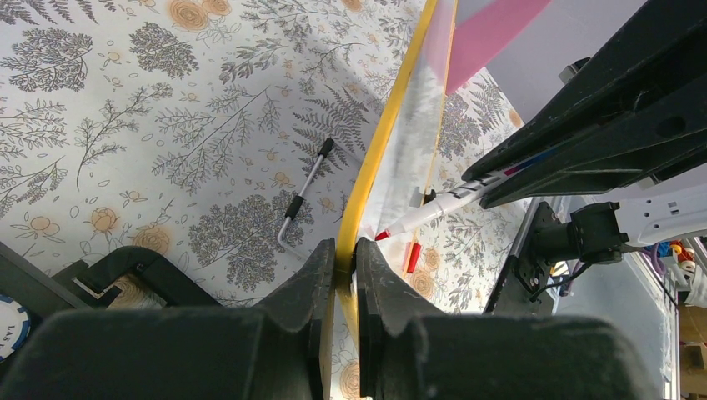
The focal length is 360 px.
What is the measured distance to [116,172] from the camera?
0.30m

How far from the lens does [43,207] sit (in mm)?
266

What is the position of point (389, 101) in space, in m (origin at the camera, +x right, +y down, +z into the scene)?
(0.016, -0.047, 0.163)

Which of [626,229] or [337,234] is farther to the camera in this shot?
[626,229]

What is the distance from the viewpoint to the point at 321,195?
0.41m

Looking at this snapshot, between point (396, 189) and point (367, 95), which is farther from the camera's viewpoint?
point (367, 95)

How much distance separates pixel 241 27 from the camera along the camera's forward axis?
41.8 cm

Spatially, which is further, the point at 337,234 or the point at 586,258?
the point at 586,258

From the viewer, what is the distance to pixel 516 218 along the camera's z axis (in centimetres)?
63.3

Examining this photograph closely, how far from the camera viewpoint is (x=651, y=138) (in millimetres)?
140

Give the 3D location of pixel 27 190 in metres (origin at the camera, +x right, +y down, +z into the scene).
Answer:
(-0.244, -0.010, 0.264)

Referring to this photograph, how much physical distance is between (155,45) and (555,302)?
0.69 meters

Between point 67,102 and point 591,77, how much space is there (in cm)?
37.1

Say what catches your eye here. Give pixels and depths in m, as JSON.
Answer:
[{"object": "hex key", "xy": [296, 204], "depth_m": 0.384}]

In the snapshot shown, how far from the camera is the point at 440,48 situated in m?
0.23

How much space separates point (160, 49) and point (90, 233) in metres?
0.19

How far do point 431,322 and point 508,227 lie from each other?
2.063ft

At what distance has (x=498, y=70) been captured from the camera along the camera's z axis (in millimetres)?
773
